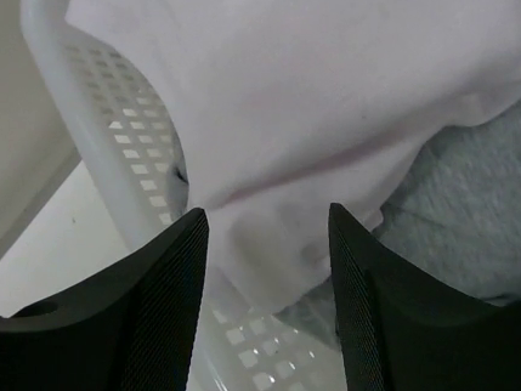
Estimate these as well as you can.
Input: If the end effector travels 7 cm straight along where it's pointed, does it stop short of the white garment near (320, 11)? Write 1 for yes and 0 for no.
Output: 0
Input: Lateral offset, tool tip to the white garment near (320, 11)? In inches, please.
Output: Right 0.7 in.
